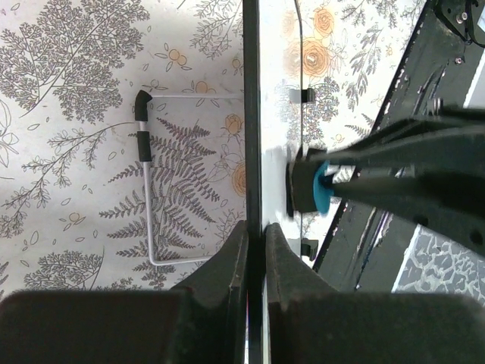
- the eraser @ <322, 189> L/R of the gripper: right
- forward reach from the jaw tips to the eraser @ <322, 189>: 0.049 meters
